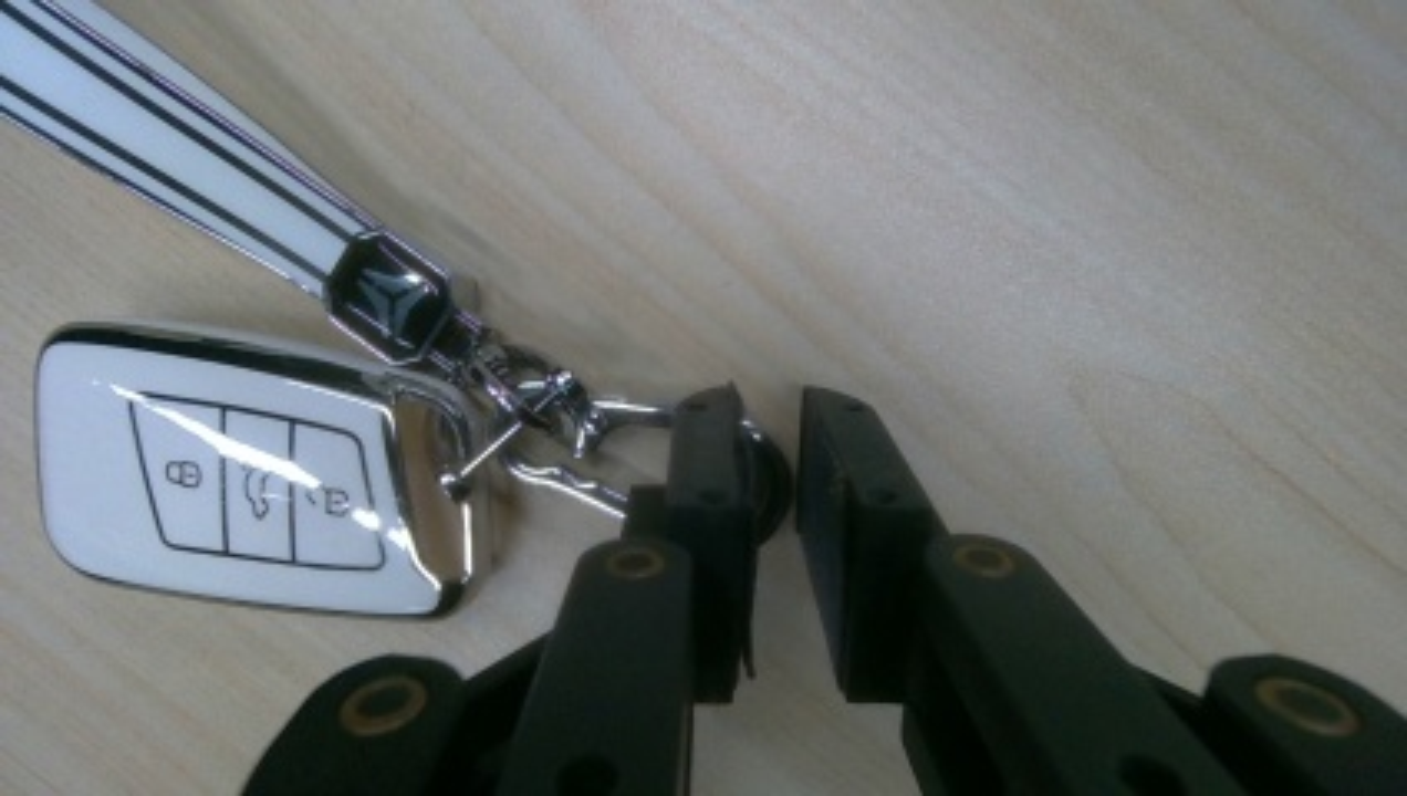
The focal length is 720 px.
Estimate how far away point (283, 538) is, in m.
0.10
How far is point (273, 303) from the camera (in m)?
0.12
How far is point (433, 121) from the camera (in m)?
0.11
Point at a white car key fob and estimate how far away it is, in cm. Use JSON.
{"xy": [247, 459], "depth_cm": 9.9}
